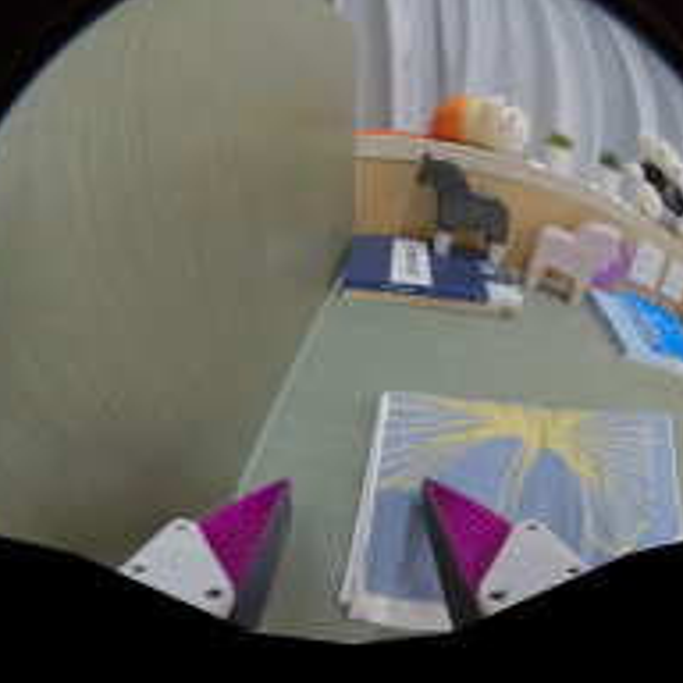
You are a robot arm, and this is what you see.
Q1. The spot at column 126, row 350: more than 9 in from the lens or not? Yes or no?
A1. No

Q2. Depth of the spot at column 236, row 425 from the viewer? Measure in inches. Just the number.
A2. 7.9

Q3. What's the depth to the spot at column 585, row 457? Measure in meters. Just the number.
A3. 0.190

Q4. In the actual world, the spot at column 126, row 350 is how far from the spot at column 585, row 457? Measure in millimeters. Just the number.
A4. 320

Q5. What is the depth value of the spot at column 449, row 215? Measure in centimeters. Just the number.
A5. 38.3

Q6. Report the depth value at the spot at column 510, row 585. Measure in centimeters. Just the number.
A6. 5.5

